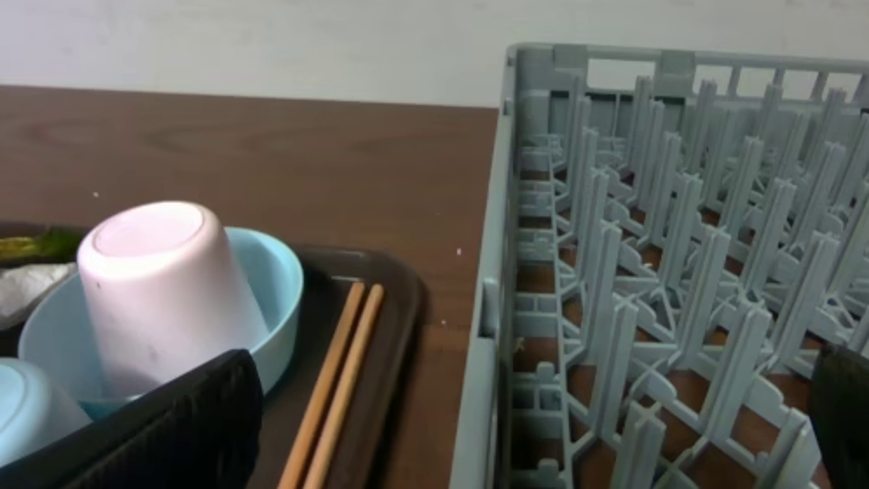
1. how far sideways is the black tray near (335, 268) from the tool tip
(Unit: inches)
left: 4.8
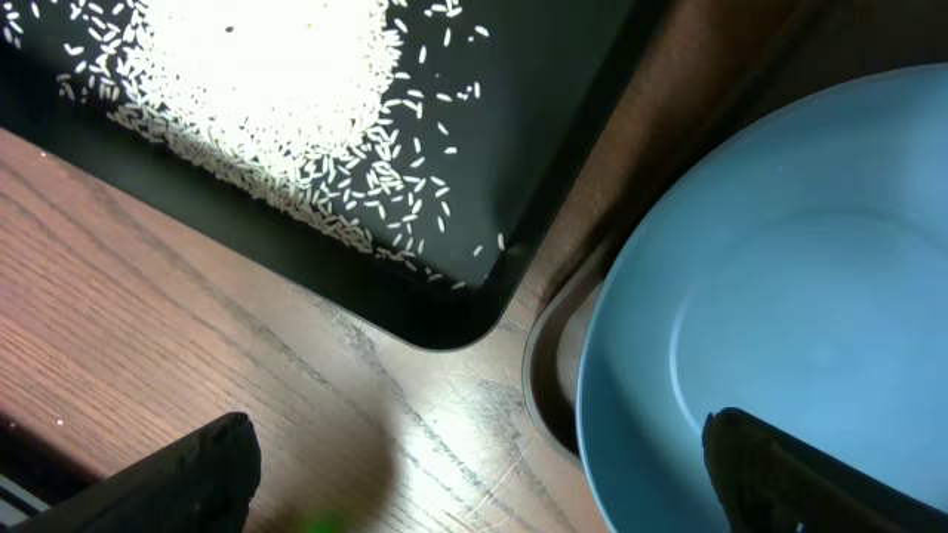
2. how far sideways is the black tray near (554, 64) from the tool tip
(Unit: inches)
right: 1.2
